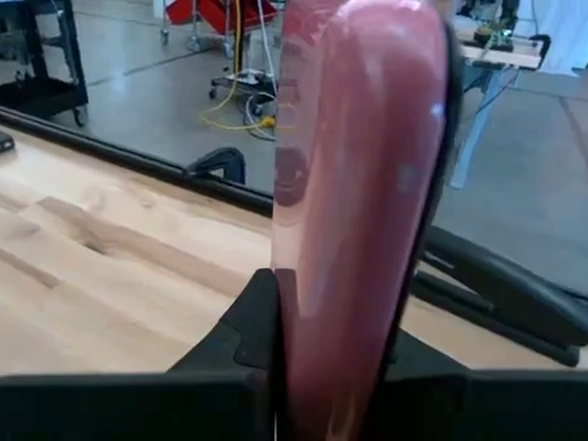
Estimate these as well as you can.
Looking through the camera, pixel 283,319 is about 3.0 inches away.
Measured point to point, pixel 71,53 and pixel 583,287 are 127.4 inches apart.
Of pixel 583,287 and pixel 464,315, the lower depth value goes to pixel 464,315.
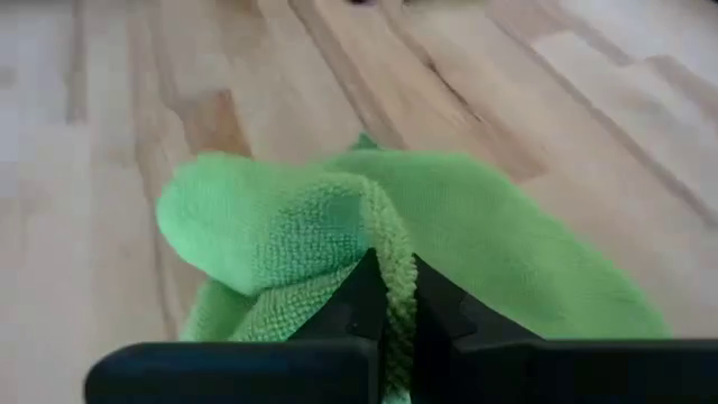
Looking through the camera, pixel 691,131 is about 9.1 inches away.
Measured point to point, pixel 691,131 and pixel 701,271 are 4.1 inches apart.
Of pixel 77,58 and pixel 701,271, the lower depth value goes to pixel 701,271.
